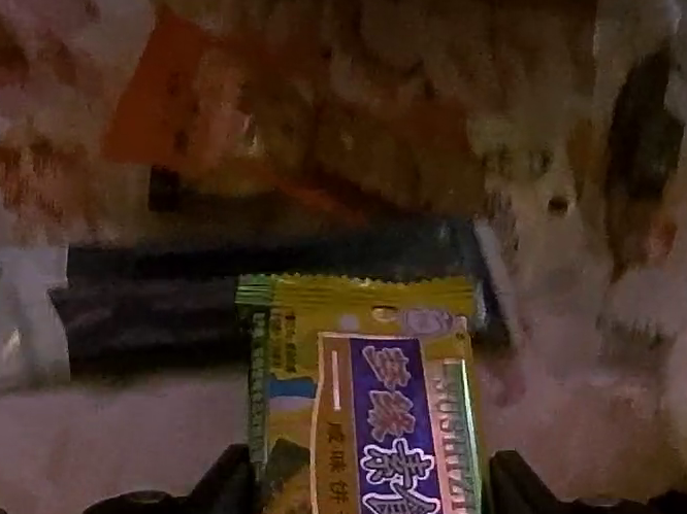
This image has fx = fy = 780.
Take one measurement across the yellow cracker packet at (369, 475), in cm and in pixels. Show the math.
True span ~ 4.0 cm
Edges: (258, 476), (484, 474)
Span in the image = sqrt((484 - 258)**2 + (476 - 474)**2) = 226 px
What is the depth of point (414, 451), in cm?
13.4
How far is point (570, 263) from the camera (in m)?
0.249
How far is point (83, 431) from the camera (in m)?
0.170
